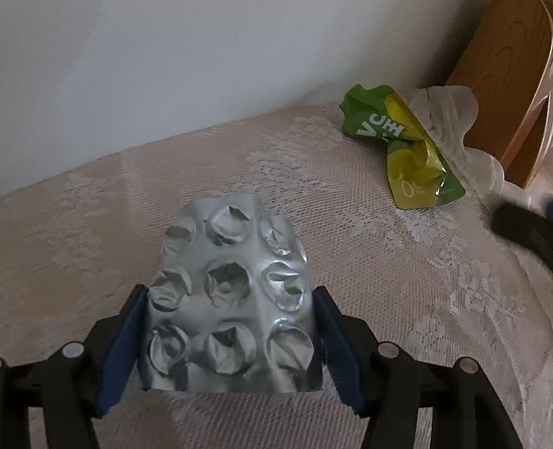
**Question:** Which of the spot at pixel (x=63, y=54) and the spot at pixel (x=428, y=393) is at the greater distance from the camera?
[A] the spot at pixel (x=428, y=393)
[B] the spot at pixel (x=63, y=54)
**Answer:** B

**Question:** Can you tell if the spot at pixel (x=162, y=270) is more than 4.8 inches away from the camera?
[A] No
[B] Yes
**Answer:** A

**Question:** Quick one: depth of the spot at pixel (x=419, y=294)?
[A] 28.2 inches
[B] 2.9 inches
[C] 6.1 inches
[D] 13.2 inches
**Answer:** C

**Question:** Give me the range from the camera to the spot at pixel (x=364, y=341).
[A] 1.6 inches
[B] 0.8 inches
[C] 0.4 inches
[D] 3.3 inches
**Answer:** D

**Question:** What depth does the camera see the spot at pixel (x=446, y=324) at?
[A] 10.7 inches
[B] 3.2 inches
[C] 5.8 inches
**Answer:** C

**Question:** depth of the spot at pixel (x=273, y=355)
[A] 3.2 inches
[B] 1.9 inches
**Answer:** A

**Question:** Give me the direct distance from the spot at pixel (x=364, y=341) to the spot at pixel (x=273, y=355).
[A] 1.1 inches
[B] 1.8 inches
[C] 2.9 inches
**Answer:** A

